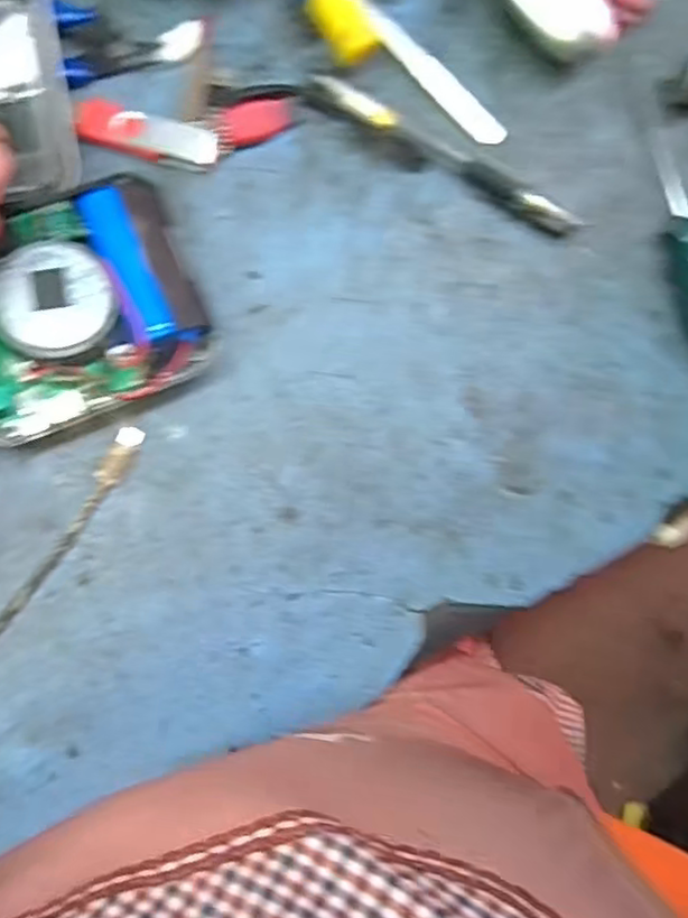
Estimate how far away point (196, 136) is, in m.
0.345
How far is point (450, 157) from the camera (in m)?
0.357
